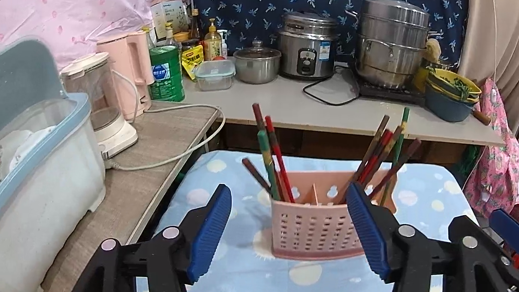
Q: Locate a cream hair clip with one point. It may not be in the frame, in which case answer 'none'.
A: none
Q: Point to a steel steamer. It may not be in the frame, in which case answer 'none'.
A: 391,44
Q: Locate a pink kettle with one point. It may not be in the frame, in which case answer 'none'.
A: 130,69
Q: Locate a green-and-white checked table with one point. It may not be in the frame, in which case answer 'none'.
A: none
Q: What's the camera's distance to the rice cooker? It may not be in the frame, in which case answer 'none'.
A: It's 32.6 inches away.
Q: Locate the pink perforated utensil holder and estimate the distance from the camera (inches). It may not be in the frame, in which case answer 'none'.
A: 316,228, 11.3 inches
